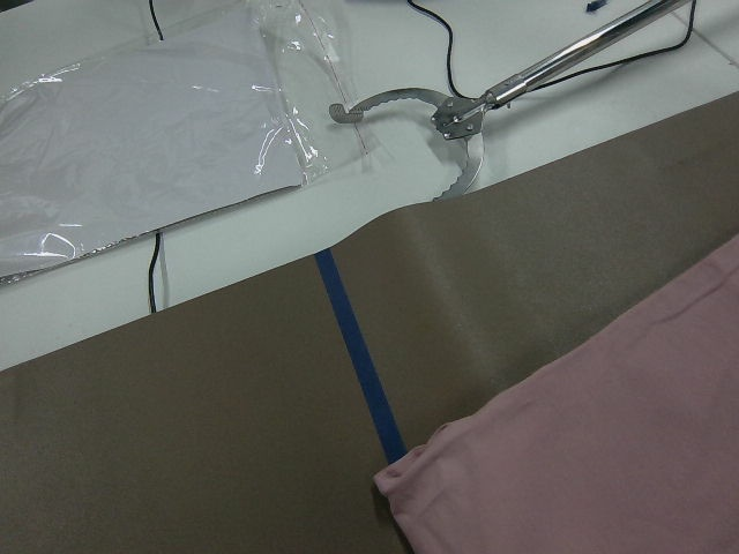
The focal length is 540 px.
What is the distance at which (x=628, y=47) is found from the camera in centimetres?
52.3

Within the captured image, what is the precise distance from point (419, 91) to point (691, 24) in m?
0.276

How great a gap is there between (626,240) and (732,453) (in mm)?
116

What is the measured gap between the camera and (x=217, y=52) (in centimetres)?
61.6

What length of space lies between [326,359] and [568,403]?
4.82 inches

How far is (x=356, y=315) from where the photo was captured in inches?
11.68

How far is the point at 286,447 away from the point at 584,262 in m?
0.184

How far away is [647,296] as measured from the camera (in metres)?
0.275

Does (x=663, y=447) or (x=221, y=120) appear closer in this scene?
(x=663, y=447)

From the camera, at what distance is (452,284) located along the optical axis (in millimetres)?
296

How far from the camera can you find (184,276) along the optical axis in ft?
1.522

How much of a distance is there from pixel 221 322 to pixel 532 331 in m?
0.172

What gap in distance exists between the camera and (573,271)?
0.949 feet

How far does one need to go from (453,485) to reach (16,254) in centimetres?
46.8

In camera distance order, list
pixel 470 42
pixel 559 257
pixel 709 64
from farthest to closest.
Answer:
pixel 470 42, pixel 709 64, pixel 559 257

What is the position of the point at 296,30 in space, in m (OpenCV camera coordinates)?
(-0.085, -0.288, 0.620)

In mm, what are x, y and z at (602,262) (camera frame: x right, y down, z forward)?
(125, -9, 289)

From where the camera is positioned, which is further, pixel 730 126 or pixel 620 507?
pixel 730 126

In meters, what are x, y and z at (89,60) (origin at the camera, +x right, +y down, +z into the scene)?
(-0.343, -0.269, 0.655)

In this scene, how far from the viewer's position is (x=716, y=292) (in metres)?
0.270

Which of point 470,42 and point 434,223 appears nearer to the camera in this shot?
point 434,223

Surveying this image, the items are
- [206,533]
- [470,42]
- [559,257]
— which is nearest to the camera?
[206,533]

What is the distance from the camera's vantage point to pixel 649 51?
516 millimetres
